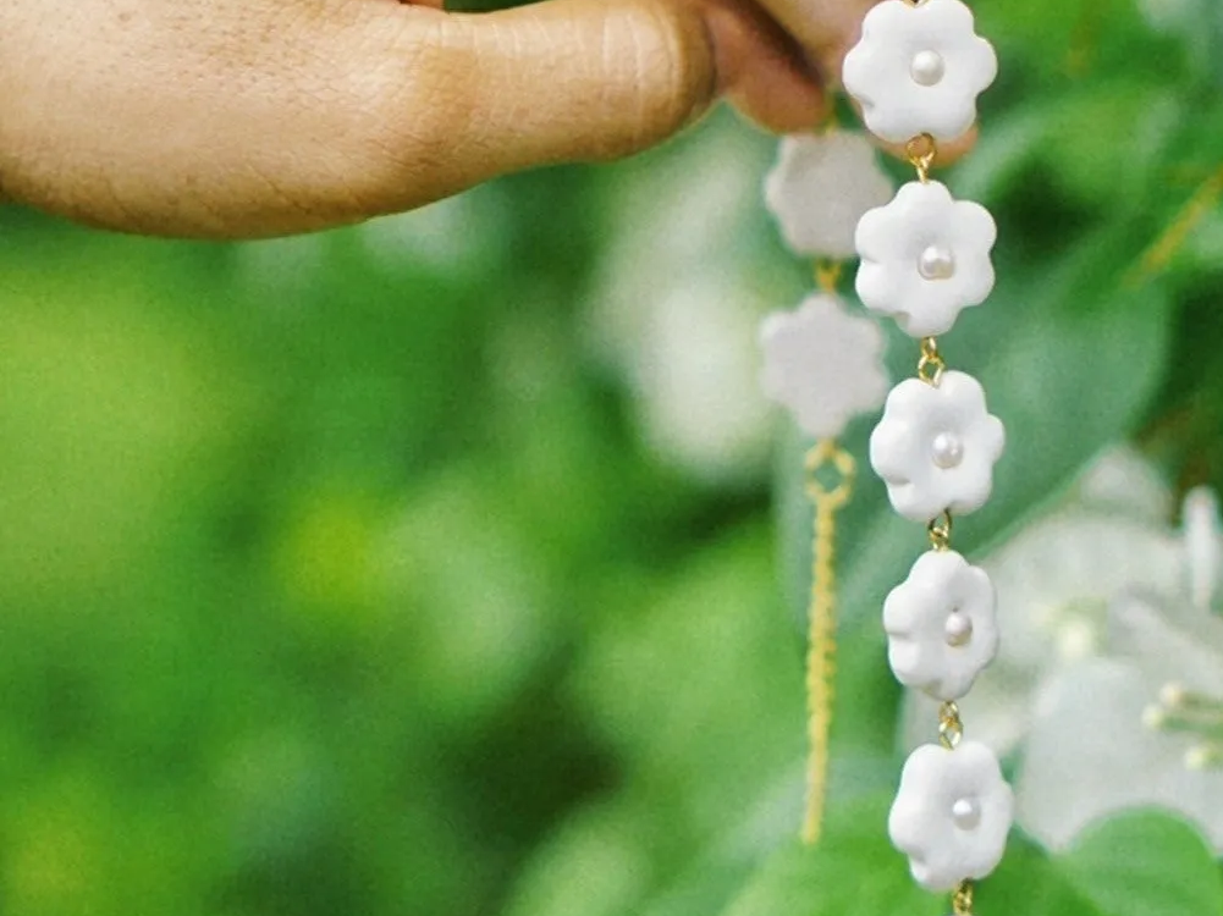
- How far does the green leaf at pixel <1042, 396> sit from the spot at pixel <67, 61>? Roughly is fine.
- 137 millimeters
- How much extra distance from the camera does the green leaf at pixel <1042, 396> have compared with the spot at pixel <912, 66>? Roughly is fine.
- 100 millimeters
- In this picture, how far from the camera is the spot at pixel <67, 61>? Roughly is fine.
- 396 millimeters
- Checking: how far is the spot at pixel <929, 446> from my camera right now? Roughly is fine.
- 370 millimeters
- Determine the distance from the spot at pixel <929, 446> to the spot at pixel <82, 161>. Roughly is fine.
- 105 millimeters
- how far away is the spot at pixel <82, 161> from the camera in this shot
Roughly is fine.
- 400 millimeters
